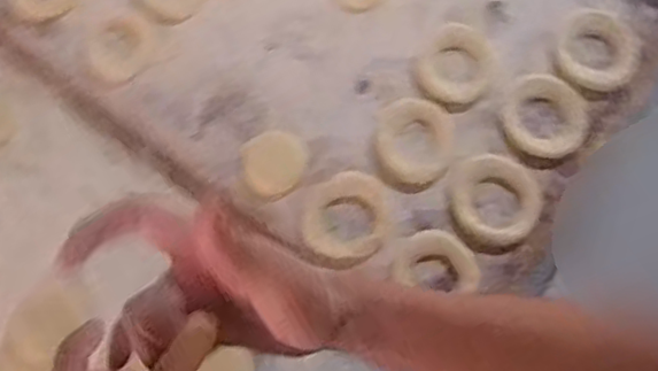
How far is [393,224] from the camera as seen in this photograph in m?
0.577

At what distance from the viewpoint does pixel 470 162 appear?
0.595 metres

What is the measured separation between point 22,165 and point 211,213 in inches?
13.47

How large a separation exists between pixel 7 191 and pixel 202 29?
21.2 centimetres

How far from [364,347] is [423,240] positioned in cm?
18.6

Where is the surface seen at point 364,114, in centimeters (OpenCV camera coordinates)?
(2.8, -5.9, 59.6)

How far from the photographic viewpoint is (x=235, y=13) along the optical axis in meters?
0.636

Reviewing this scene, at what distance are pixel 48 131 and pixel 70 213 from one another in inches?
3.25

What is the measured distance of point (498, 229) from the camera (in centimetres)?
57.8

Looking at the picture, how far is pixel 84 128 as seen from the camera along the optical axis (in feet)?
2.000

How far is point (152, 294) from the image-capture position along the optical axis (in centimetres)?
37.3

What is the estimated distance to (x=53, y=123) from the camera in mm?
609

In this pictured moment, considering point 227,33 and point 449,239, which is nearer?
point 449,239

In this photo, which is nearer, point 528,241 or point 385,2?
point 528,241

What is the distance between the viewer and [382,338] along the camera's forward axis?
0.402 metres

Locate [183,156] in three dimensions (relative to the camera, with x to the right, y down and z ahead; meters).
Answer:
(-0.119, -0.024, 0.588)

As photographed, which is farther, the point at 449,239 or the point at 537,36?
the point at 537,36

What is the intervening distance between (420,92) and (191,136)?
19.4 cm

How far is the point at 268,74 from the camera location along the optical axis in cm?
62.0

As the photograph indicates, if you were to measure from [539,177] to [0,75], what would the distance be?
0.462 metres

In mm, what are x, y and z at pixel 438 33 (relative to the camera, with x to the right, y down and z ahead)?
(93, -132, 626)
